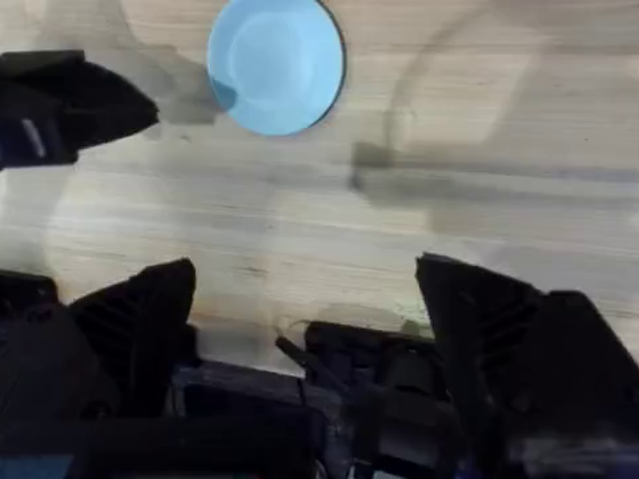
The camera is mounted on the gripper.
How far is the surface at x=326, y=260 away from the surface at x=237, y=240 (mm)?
~88 millimetres

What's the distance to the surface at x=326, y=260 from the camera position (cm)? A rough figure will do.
The camera is 44 centimetres from the surface at x=326, y=260.

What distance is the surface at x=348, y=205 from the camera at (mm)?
421 millimetres or so.

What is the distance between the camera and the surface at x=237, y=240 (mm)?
Depth: 460 millimetres.

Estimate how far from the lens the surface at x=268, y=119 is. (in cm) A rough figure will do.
40 centimetres.

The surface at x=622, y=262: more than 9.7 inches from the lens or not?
Yes.

